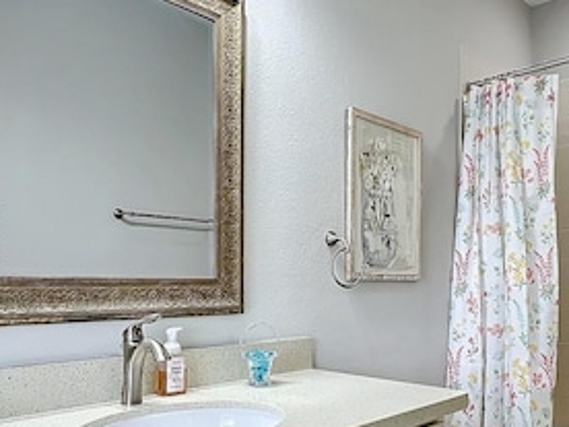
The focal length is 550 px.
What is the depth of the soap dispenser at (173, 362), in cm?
129.7
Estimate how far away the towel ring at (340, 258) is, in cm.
179.4
